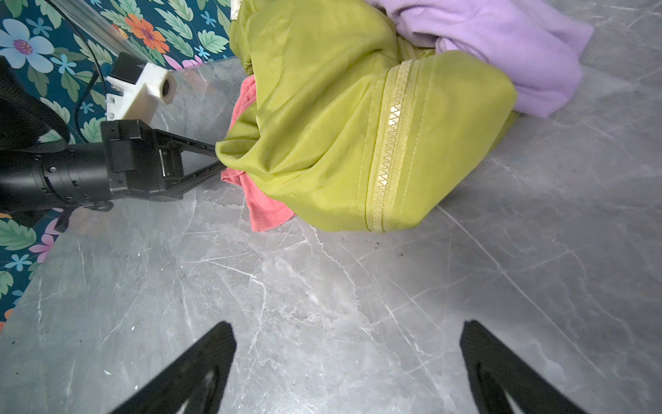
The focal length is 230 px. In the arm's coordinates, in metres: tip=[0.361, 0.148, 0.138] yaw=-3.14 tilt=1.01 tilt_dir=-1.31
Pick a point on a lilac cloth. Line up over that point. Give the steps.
Lilac cloth: at (518, 35)
Spot straight below the gripper: (397, 333)
Gap right in the image ≈ 0.120 m
Gap up in the image ≈ 0.172 m
Image right, in the arm's axes = (cos(yaw), sin(yaw)) = (cos(-3.14), sin(-3.14)) = (-1.000, -0.002)
Image up, in the arm's axes = (-sin(yaw), cos(yaw)) = (0.002, -1.000)
Move = gap right * image right + gap up * image up = 0.120 * (-1.000, -0.002) + 0.172 * (0.002, -1.000) = (-0.120, -0.172) m
Goal = tip + move = (0.361, 0.148) + (-0.120, -0.172) = (0.241, -0.024) m
Length of the move = sqrt((-0.120)^2 + (-0.172)^2) = 0.210 m
Already lined up (within 0.02 m)? 0.210 >= 0.02, so no
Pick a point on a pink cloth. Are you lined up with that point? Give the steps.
Pink cloth: at (270, 213)
Spot straight below the gripper: (397, 333)
Gap right in the image ≈ -0.137 m
Gap up in the image ≈ 0.121 m
Image right, in the arm's axes = (cos(yaw), sin(yaw)) = (cos(-3.14), sin(-3.14)) = (-1.000, -0.002)
Image up, in the arm's axes = (-sin(yaw), cos(yaw)) = (0.002, -1.000)
Move = gap right * image right + gap up * image up = -0.137 * (-1.000, -0.002) + 0.121 * (0.002, -1.000) = (0.137, -0.121) m
Goal = tip + move = (0.361, 0.148) + (0.137, -0.121) = (0.498, 0.027) m
Length of the move = sqrt(0.137^2 + (-0.121)^2) = 0.183 m
Lined up (within 0.02 m)? 0.183 >= 0.02, so no
